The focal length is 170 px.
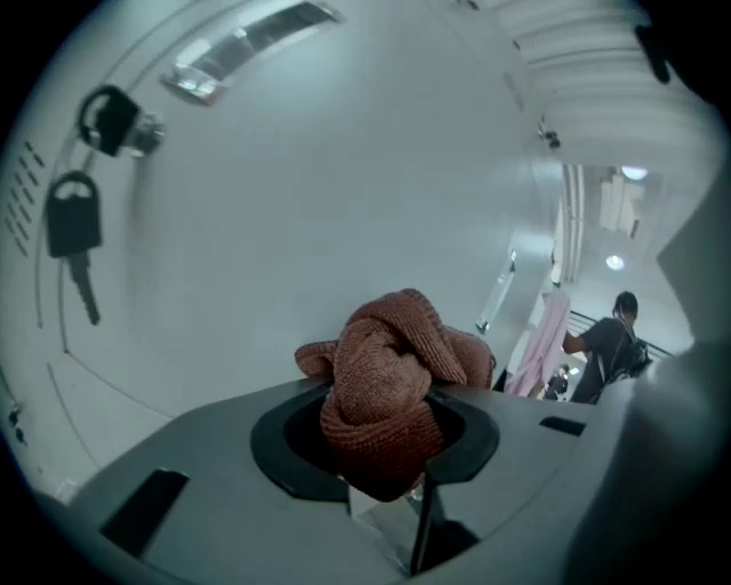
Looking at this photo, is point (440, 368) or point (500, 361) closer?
point (440, 368)

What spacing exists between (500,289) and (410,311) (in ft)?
0.60

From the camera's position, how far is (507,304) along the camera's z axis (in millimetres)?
218

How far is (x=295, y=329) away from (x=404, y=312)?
60 mm

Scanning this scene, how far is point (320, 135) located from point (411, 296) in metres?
0.10

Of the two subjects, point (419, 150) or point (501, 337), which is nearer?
point (419, 150)

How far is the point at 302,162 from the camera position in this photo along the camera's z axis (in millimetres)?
67

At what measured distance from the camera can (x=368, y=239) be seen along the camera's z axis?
9.3cm

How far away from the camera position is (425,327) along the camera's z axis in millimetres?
85

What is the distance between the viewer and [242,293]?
0.236 feet

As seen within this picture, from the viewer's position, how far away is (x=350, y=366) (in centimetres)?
7.1

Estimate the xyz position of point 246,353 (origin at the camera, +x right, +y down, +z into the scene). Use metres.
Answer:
(-0.067, 0.034, 0.080)

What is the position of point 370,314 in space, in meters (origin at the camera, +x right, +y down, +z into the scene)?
(0.001, 0.012, 0.089)

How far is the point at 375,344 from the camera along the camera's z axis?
0.08 meters

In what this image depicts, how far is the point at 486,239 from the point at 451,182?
72mm

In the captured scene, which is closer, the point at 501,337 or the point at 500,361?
the point at 501,337

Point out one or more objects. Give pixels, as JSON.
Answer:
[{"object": "cloth", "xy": [388, 376]}, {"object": "black key", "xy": [70, 229]}, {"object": "person", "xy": [605, 349]}]

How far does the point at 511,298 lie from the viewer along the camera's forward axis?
219 mm
